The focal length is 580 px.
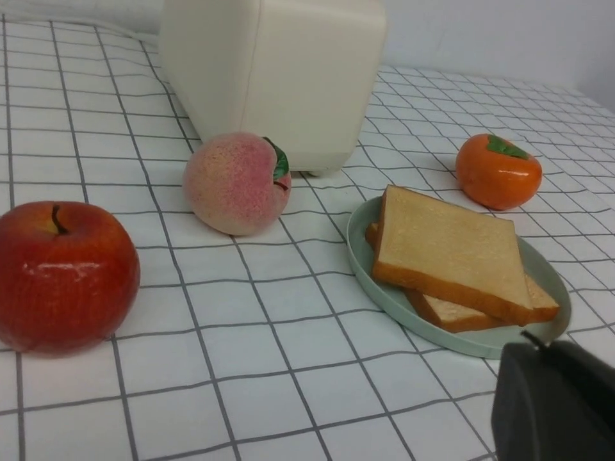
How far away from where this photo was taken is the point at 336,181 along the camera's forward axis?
56.0 centimetres

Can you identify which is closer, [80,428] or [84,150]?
[80,428]

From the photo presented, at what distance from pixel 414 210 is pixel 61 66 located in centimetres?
38.3

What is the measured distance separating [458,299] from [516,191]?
20.3 cm

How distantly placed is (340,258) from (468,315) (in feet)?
0.35

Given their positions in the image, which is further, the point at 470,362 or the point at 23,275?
the point at 470,362

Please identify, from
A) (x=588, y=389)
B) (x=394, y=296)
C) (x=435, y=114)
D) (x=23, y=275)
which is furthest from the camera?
(x=435, y=114)

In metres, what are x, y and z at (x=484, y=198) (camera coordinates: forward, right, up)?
(0.576, 0.177, 0.032)

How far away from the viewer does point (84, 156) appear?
46.9 centimetres

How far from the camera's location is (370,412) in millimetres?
337

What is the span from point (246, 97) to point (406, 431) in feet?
0.84

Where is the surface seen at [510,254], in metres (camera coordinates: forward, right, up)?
(0.449, 0.158, -0.019)

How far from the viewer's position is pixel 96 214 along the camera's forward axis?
299 millimetres

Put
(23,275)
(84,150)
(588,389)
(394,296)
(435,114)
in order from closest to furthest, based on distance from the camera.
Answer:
(588,389) → (23,275) → (394,296) → (84,150) → (435,114)

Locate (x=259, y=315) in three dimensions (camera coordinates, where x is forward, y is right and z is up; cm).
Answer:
(37.8, -3.2, -5.6)

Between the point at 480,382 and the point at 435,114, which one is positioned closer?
the point at 480,382

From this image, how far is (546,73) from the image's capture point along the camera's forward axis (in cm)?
104.6

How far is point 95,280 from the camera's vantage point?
0.906ft

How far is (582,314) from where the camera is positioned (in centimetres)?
50.1

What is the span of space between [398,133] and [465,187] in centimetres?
14.7

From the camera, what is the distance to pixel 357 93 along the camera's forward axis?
1.540 feet

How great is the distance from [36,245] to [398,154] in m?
0.46

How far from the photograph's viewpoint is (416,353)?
389 mm
